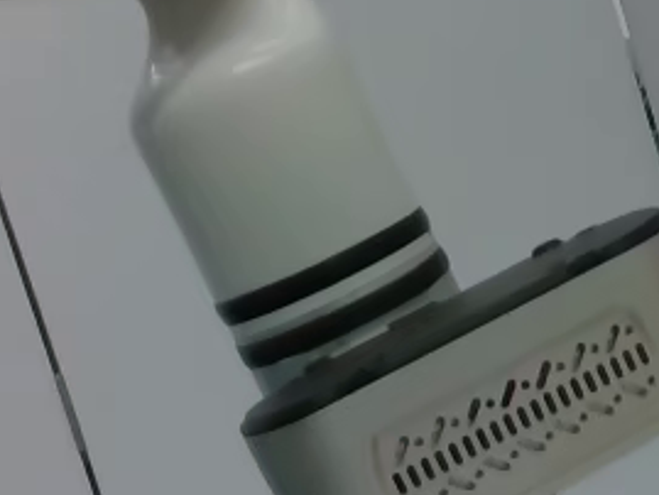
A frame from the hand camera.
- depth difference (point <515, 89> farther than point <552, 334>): 60.4 centimeters.
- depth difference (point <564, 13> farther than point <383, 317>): 58.8 centimeters.
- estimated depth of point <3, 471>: 85.5 centimeters.
